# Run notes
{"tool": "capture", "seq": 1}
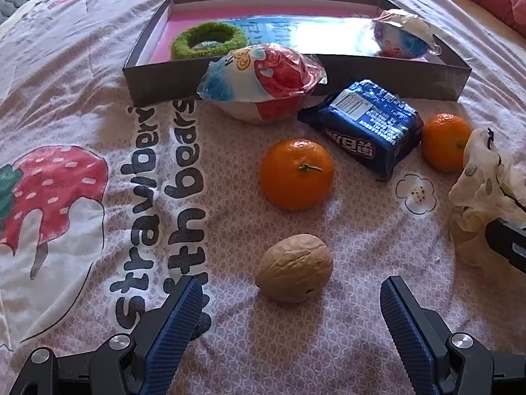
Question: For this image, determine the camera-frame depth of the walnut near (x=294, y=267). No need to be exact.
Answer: 12 centimeters

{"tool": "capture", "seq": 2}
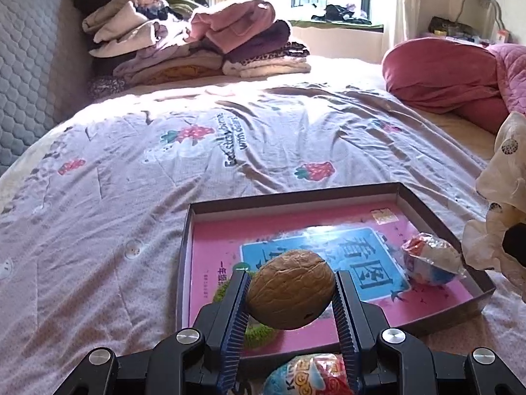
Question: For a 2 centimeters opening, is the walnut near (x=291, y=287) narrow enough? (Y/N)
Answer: N

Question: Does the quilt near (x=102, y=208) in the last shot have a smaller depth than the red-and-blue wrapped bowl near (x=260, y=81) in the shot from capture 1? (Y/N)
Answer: N

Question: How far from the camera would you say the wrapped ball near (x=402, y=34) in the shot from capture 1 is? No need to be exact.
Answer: 24 centimeters

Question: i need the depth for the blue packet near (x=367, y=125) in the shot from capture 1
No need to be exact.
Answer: 17 centimeters

